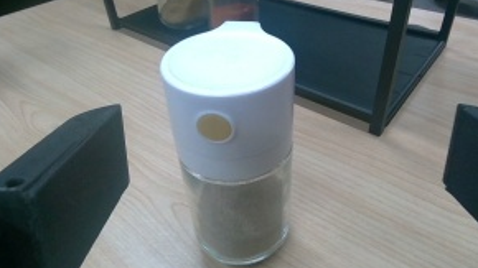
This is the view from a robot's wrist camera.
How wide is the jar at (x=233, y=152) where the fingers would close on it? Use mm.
I'd put it at 52 millimeters.
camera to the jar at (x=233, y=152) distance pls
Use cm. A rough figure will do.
The depth is 15 centimeters.
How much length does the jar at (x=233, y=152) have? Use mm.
It measures roughly 132 millimeters.
